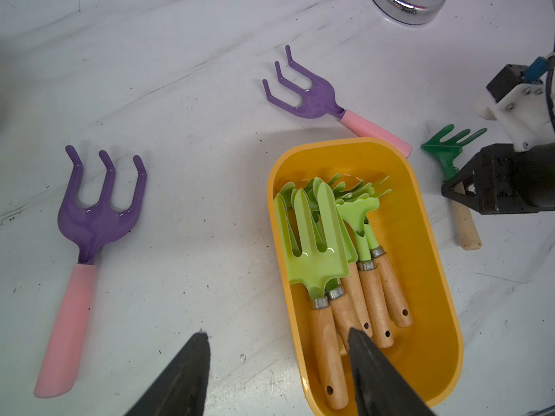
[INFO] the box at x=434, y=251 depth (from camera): 235 millimeters
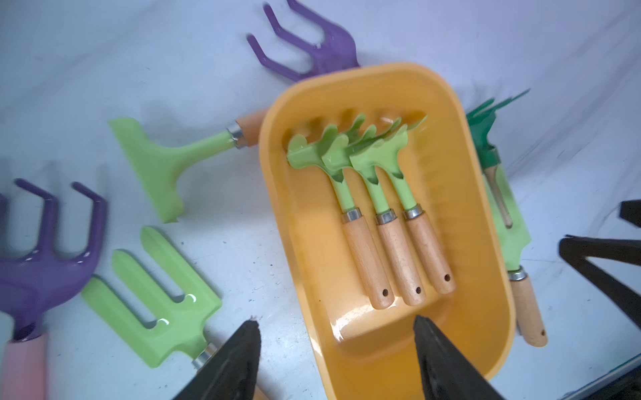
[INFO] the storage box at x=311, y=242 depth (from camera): 209 millimeters
